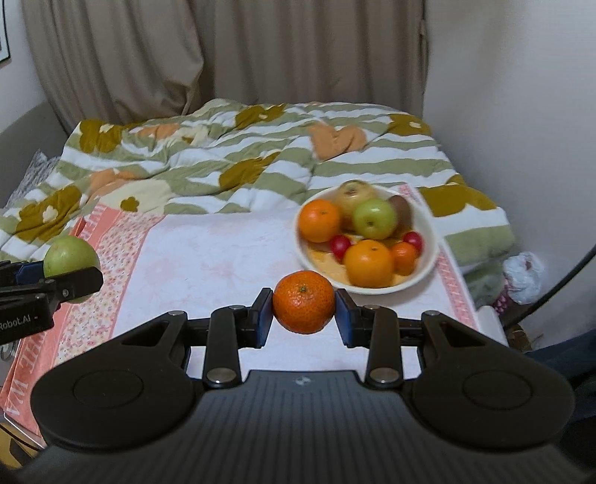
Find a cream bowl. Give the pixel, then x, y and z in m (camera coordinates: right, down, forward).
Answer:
(428,260), at (0.163, 0.041, 0.332)

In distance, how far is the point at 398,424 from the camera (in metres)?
0.040

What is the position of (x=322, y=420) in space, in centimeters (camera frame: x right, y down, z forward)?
(0.4, 3.6, 4.4)

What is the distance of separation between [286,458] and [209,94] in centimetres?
155.6

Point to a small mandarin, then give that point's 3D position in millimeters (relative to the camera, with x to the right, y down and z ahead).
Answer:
(304, 305), at (1, 35, 125)

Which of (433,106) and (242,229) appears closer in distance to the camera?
(242,229)

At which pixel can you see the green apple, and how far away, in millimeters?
[70,256], 145 millimeters

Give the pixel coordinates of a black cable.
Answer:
(561,283)

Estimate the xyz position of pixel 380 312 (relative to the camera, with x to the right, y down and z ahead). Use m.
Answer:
(0.029, 0.031, 0.097)

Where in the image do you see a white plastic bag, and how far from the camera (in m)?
(522,275), 0.614 m

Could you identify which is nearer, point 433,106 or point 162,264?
point 162,264

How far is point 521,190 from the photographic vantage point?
0.664 metres

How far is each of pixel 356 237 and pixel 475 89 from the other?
2.896 feet

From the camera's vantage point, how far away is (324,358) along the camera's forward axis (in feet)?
0.917

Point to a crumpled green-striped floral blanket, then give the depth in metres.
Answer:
[242, 164], 0.864 metres

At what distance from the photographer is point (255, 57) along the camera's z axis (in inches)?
47.80

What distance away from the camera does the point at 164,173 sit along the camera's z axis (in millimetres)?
916

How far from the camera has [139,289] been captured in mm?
349

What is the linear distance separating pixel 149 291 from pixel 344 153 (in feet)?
2.527

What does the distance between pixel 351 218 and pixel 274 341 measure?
19.0cm

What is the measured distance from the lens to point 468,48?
0.744m

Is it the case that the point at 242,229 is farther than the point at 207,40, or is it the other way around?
the point at 207,40

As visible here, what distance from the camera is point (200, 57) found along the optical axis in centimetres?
106.4
